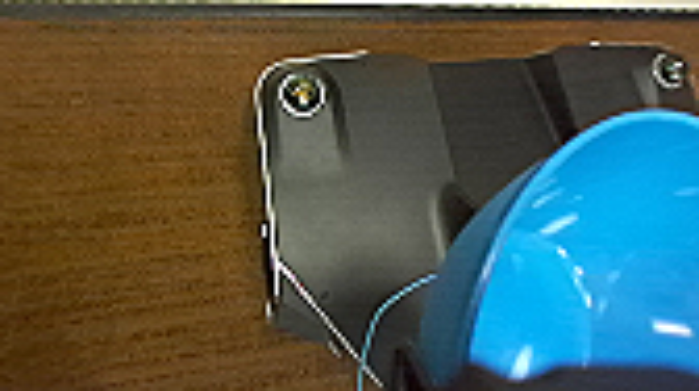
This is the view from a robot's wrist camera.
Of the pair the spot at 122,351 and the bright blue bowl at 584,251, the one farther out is the spot at 122,351.
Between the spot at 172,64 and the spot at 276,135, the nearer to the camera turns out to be the spot at 276,135.
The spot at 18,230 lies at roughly 26 in from the camera.
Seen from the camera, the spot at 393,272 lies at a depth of 17 in.
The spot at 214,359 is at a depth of 25 in.
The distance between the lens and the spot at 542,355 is 7 in.
